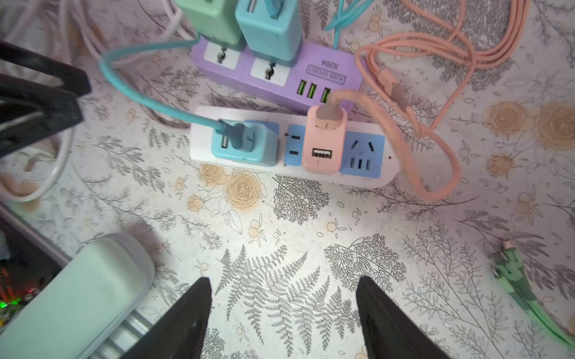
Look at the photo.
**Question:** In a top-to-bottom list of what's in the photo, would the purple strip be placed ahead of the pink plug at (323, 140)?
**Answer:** yes

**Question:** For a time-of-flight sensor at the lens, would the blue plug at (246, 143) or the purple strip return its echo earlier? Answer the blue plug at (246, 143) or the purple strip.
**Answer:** the blue plug

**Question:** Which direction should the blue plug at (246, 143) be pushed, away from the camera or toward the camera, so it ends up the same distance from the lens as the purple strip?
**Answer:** away from the camera

